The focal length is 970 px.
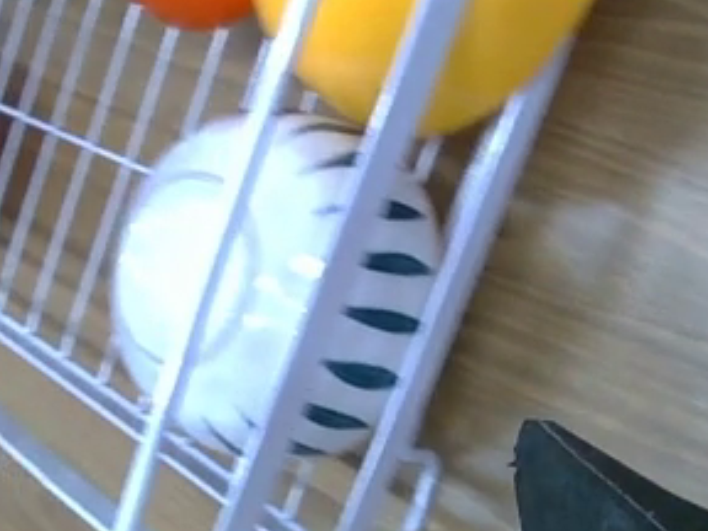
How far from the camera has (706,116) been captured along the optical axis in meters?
0.293

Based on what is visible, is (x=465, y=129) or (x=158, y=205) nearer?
(x=158, y=205)

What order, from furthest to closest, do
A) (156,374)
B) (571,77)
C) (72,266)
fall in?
(72,266)
(571,77)
(156,374)

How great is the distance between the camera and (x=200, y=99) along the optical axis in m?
0.419

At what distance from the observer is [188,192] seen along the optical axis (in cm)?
27.7

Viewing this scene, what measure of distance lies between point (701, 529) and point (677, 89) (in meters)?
0.225

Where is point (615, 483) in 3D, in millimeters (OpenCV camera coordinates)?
(30, 25, 114)

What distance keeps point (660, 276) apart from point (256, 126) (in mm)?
147

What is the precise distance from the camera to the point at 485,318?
12.85 inches

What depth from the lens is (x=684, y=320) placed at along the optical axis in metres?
0.288

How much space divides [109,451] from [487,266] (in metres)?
0.202

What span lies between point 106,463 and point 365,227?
0.802 feet

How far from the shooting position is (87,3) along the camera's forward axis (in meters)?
0.481

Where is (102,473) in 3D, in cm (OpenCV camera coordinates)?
(-11.5, 9.5, 43.0)

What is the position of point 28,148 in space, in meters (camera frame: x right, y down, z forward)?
(-0.170, -0.061, 0.496)

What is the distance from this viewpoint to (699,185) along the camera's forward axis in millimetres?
292

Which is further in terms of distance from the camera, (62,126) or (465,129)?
(62,126)

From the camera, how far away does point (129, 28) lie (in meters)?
0.459

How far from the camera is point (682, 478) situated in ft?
0.926

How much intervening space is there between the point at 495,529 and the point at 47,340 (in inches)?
9.92

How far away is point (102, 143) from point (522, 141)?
0.250 metres

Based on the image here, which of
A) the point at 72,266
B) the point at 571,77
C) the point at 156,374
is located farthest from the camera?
the point at 72,266

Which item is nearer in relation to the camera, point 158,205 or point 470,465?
point 158,205
